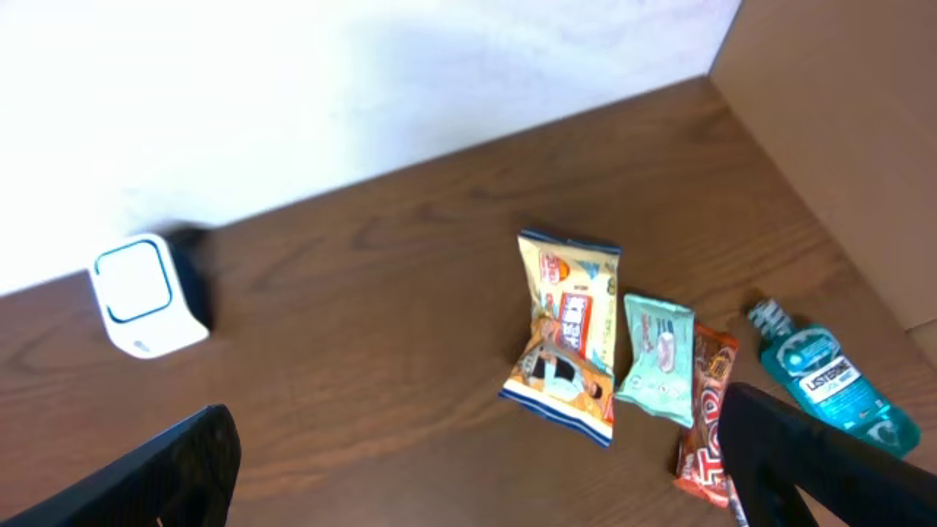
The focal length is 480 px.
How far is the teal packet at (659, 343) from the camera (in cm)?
52.2
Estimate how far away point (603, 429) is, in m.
0.483
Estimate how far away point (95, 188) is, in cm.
51.5
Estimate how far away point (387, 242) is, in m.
0.613
